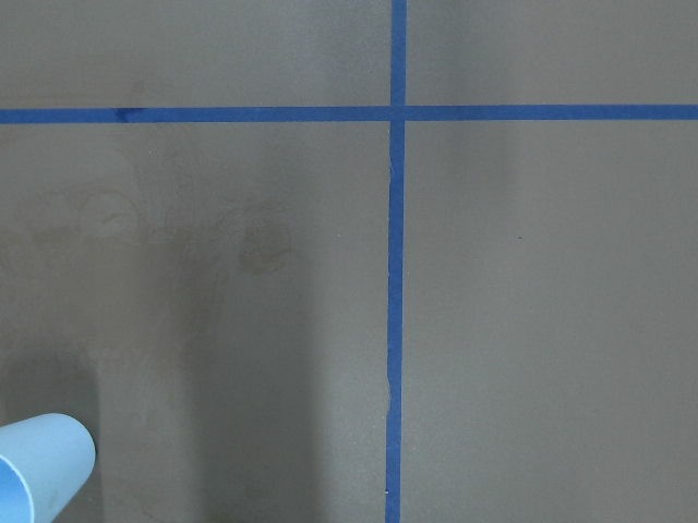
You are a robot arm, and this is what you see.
Tell me how far into the scene point (60, 208) sits, measured from the camera. Reply in plain English. Answer: The camera sees point (60, 208) at a depth of 14 inches.
Estimate the distance that separates point (429, 477) and point (74, 264). Reply in plain English. Answer: The distance from point (429, 477) to point (74, 264) is 11 inches.
How far is it from point (60, 208) over to point (457, 400)? Reply in plain English. Answer: The estimated distance from point (457, 400) to point (60, 208) is 12 inches.
Estimate how far from the lens point (254, 379) is. Reply in plain English. Answer: Relative to the camera, point (254, 379) sits at a depth of 14 inches.
Estimate depth: point (370, 498). Reply in plain English. Answer: The distance from the camera to point (370, 498) comes out to 14 inches.
How far into the scene is point (429, 477), counting from the camera? Reply in plain English. Answer: The camera sees point (429, 477) at a depth of 14 inches.
Estimate the true distance between point (370, 498) and point (597, 340). Reply in plain English. Answer: The segment joining point (370, 498) and point (597, 340) has a length of 8 inches.
depth from camera for point (597, 340)
Reply in plain English. Answer: From where the picture was taken, point (597, 340) is about 14 inches away.
